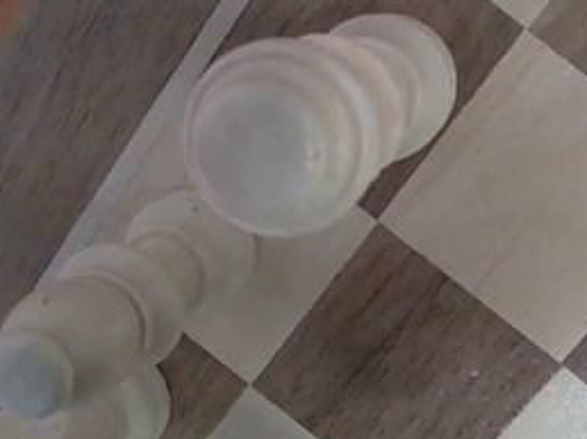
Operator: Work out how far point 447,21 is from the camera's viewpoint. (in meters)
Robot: 0.106 m
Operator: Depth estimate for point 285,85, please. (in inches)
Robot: 2.6 in
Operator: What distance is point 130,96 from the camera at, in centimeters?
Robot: 12.1 cm
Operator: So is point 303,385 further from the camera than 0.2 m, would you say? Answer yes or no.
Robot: no
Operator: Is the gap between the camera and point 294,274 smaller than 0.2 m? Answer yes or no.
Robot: yes
